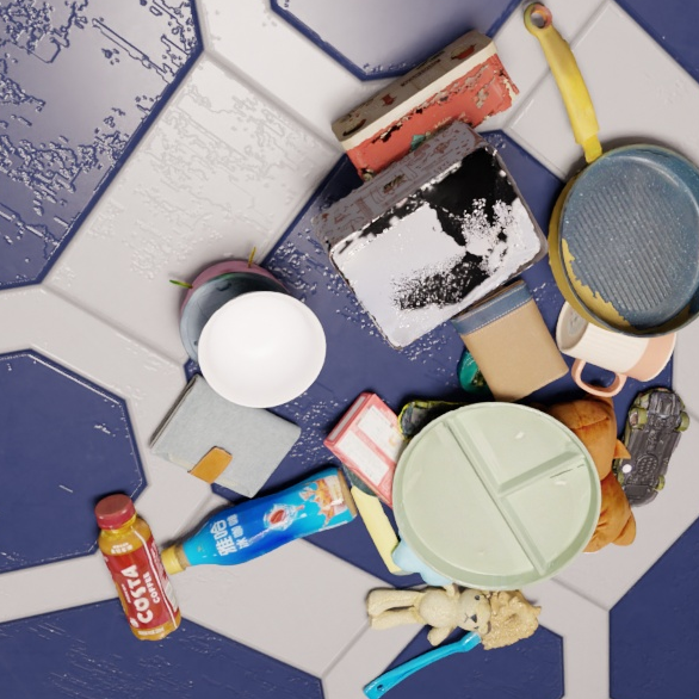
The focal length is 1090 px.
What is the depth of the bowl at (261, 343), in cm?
104.6
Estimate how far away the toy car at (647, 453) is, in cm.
131.6
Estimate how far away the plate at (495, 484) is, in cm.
120.8
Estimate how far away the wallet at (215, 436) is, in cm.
117.5
